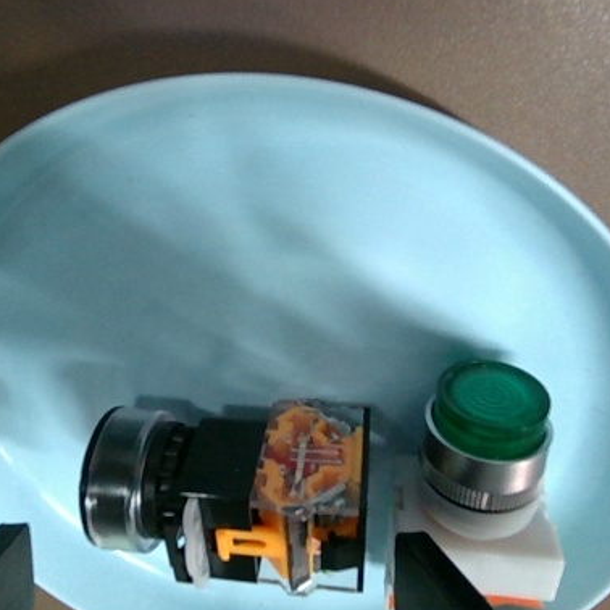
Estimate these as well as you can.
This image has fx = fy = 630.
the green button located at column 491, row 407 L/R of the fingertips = right
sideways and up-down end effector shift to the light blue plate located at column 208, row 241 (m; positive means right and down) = -0.001, -0.077
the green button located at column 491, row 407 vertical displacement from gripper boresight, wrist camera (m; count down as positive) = -0.042
